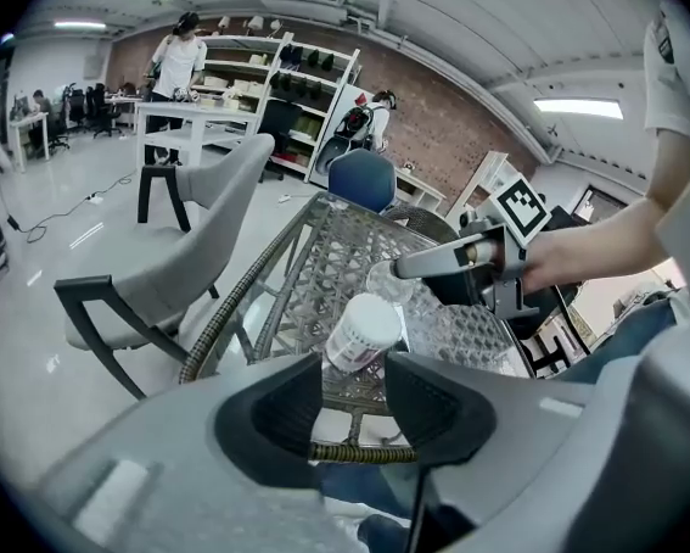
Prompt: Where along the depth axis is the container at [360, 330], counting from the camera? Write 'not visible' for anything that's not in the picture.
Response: About 15.0 cm.

